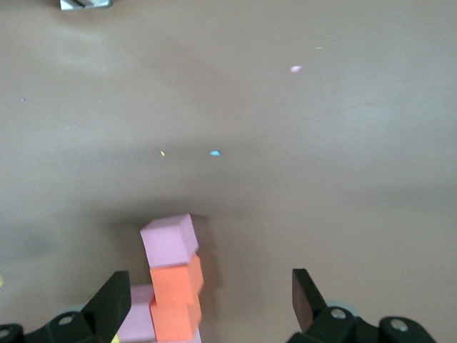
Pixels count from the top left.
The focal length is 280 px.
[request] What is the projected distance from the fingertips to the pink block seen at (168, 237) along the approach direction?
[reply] 23.4 cm or so.
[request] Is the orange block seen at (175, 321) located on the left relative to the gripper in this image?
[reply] yes
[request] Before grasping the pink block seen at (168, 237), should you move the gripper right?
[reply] no
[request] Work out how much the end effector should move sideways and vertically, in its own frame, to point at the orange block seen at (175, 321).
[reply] Go 7.0 cm to the left and 19.5 cm down.
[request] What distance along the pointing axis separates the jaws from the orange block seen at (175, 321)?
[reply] 23.4 cm from the fingertips.
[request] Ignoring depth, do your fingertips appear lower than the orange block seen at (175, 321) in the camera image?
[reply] No.
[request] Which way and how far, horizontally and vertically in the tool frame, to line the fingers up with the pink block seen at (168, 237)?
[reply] To line the gripper up with the pink block seen at (168, 237) in its own frame, it should move 7.6 cm to the left and 6.3 cm down.
